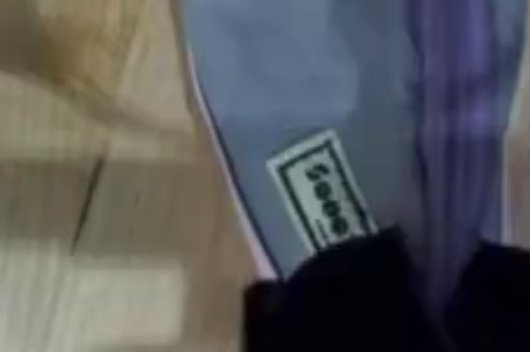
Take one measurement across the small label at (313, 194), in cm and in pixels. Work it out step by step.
Physical size ≈ 1.8 cm
Endpoints: (286, 206), (354, 177)
Size in pixels = sqrt((354 - 286)^2 + (206 - 177)^2) = 74 px
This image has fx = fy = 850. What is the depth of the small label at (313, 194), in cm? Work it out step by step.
Distance from the camera = focal length * physical size / size in pixels = 850 * 1.8 / 74 = 20.7 cm
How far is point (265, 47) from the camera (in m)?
0.205
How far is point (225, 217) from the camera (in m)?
0.271
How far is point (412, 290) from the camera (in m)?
0.169
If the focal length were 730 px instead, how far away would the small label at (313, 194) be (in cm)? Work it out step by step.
Distance from the camera = focal length * physical size / size in pixels = 730 * 1.8 / 74 = 17.8 cm
